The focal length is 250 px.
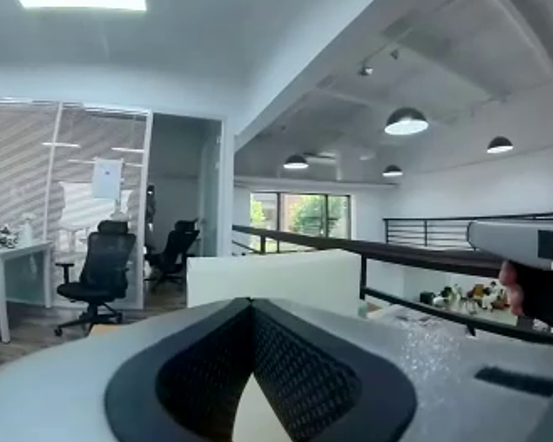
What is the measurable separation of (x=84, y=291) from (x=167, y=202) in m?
3.598

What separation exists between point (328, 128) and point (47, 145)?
18.779ft

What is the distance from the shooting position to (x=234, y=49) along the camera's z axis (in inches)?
112.48

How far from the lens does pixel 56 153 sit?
2119 mm

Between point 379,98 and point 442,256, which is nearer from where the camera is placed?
point 442,256

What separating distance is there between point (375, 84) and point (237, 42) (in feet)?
8.309

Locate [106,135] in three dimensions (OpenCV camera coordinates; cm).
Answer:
(-189.3, -91.1, 235.2)

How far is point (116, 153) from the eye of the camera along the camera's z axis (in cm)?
242.1

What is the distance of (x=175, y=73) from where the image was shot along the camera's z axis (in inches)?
102.40

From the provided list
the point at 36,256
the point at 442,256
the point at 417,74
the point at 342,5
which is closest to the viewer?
the point at 442,256

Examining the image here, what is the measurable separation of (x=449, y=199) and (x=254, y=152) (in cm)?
506.2

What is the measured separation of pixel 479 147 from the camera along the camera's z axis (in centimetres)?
484.7

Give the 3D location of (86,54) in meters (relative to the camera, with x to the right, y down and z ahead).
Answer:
(-2.262, -1.926, 2.120)

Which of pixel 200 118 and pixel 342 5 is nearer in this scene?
pixel 342 5

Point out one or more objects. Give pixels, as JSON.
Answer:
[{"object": "box", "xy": [273, 278]}]

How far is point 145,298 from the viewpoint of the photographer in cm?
298.6

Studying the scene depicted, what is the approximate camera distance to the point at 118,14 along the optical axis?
6.620 ft

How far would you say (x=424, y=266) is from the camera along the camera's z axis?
94.4cm
